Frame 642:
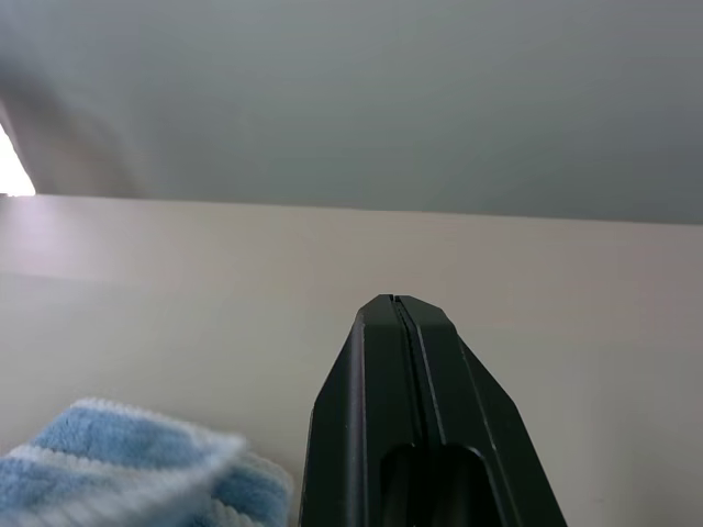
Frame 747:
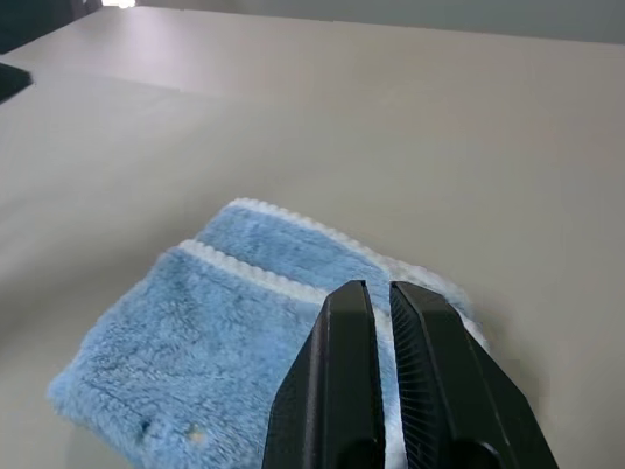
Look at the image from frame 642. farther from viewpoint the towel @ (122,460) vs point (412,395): The towel @ (122,460).
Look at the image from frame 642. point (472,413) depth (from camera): 6.1 centimeters.
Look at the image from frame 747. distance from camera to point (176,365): 18.8 centimeters.
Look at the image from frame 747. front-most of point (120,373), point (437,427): Point (437,427).
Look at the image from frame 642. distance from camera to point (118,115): 85.3 centimeters.
